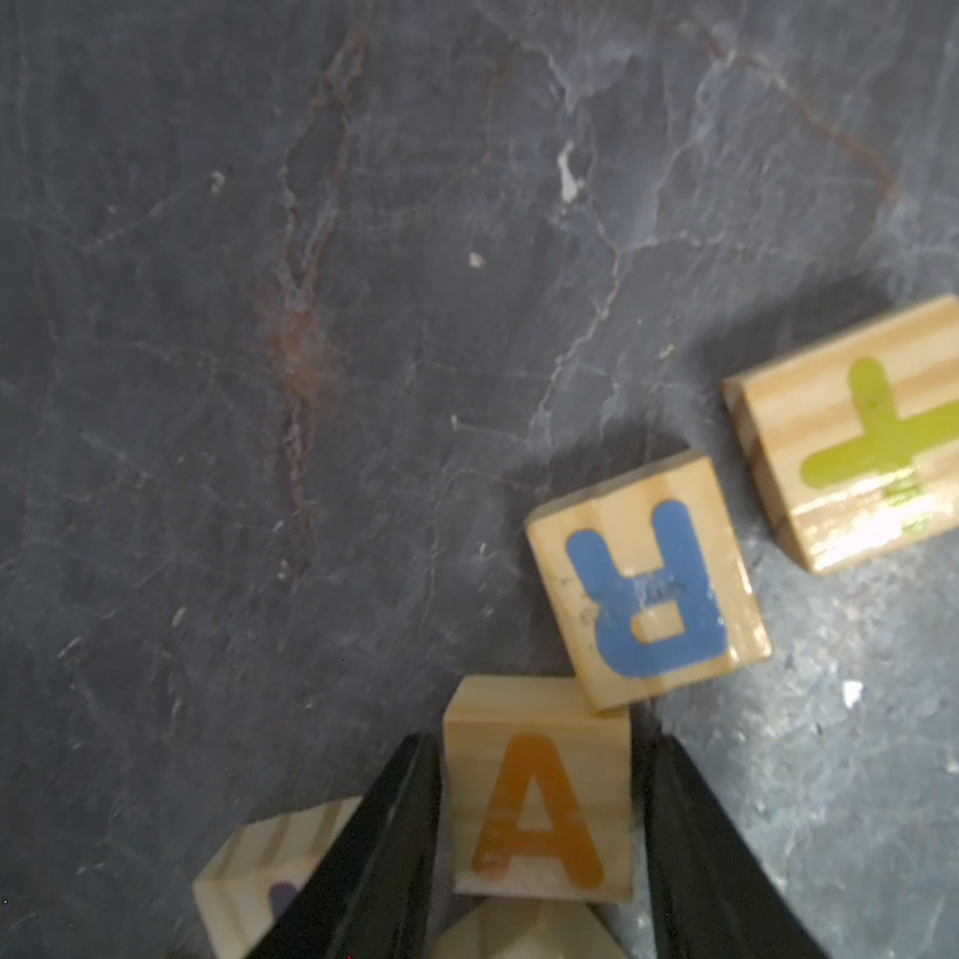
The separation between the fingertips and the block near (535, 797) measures 10 mm.
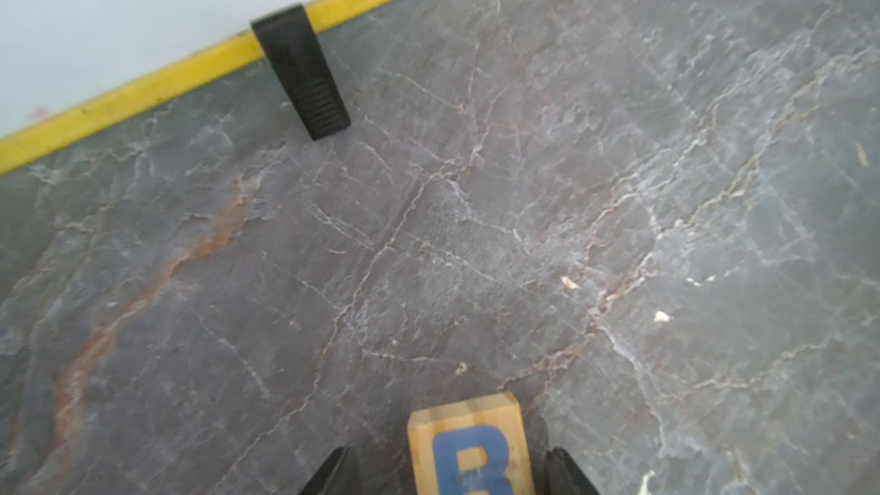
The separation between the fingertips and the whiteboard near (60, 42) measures 128 mm.
